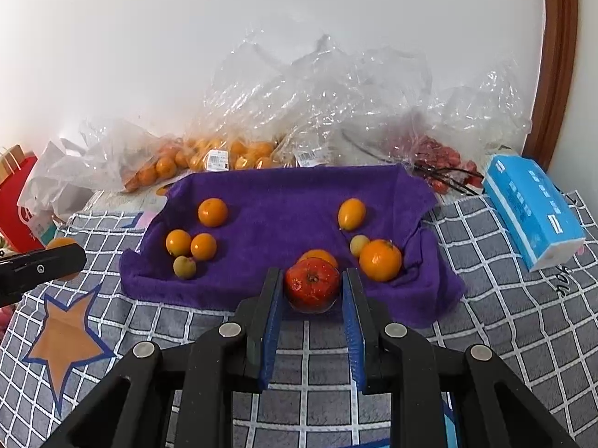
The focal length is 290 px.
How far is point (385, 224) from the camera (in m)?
0.35
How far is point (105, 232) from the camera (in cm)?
38.4
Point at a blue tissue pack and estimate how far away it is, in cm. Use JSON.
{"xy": [533, 204], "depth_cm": 26.1}
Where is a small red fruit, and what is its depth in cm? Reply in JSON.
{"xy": [312, 285], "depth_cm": 11.0}
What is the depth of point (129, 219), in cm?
40.6
